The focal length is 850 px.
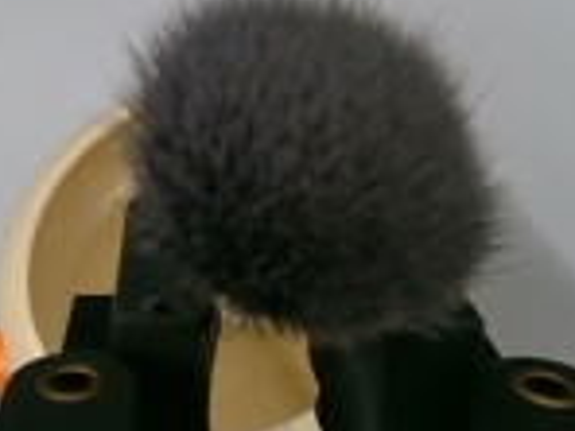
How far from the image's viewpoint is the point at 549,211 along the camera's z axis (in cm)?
27.6

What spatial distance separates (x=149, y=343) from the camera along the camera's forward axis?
77mm

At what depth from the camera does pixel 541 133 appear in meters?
0.29

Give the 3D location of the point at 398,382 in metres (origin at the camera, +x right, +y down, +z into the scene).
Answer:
(0.009, 0.015, 0.077)

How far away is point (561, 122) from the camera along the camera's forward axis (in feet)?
0.95

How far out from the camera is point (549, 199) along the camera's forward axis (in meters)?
0.28

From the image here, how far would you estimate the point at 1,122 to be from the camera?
31.5 centimetres

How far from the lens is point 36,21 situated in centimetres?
33.6

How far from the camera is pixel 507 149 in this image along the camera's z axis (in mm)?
287
